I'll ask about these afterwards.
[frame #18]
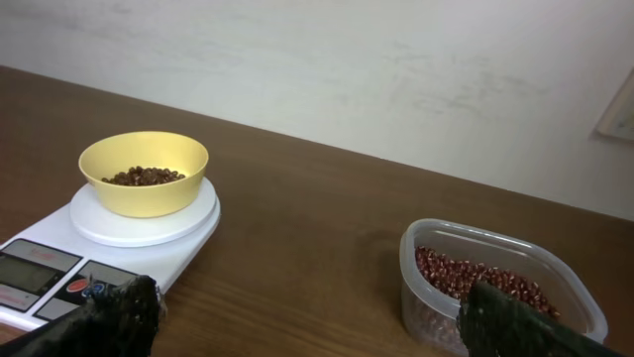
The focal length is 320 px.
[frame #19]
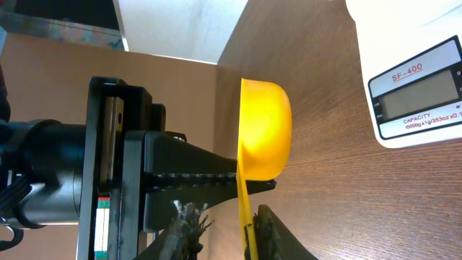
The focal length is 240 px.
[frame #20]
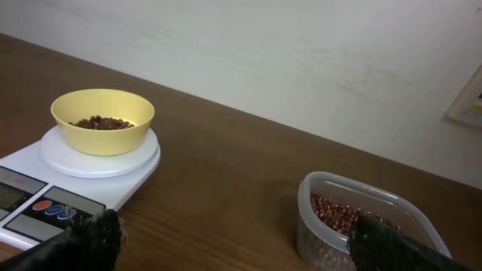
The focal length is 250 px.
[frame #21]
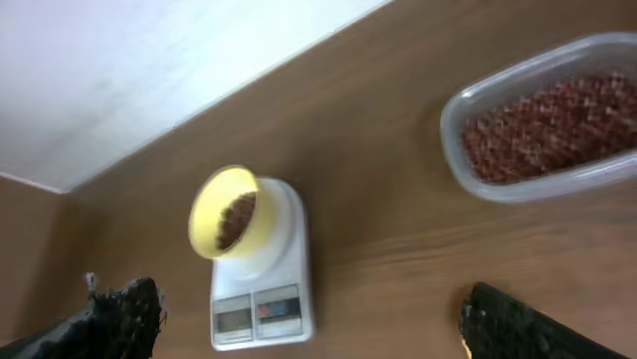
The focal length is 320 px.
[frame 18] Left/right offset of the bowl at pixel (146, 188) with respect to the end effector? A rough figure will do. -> 6 inches to the left
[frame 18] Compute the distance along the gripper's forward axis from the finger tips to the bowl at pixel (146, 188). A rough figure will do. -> 7 inches
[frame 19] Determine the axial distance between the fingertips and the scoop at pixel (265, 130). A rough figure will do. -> 1 inch
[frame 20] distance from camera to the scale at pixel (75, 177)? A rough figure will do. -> 11 inches
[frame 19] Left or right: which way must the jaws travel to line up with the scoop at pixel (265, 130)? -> right
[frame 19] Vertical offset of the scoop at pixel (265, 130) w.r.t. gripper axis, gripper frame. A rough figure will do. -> 1 inch up
